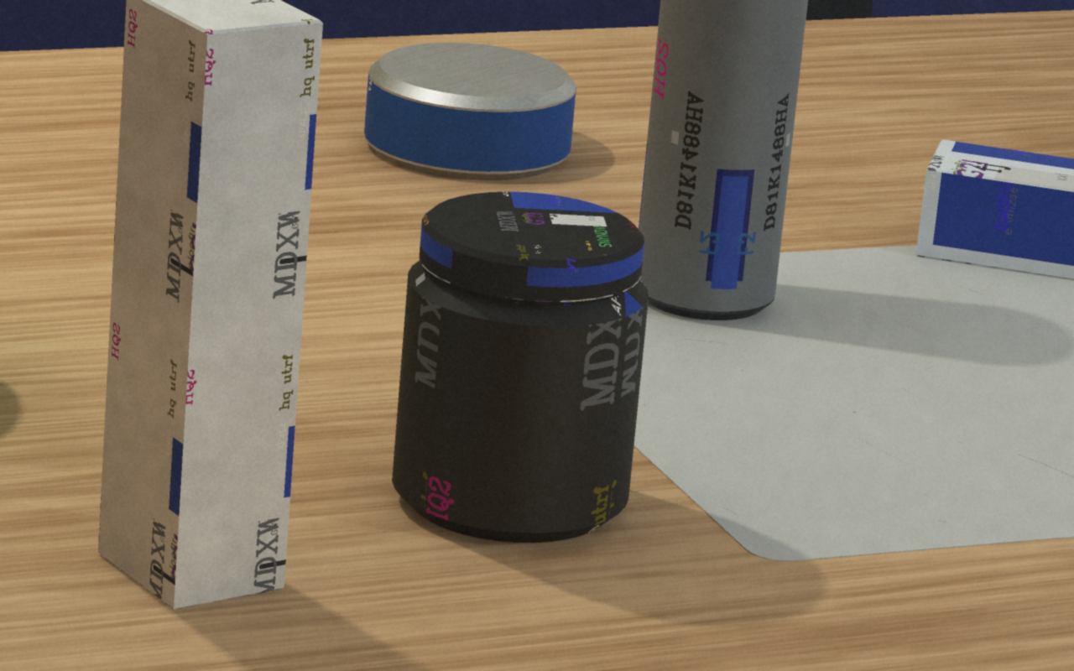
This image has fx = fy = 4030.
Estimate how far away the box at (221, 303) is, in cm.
125.9
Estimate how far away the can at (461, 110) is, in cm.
162.8
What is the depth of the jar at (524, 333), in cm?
131.6
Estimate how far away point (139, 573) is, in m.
1.214
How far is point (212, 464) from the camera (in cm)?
119.1
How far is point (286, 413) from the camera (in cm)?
120.0
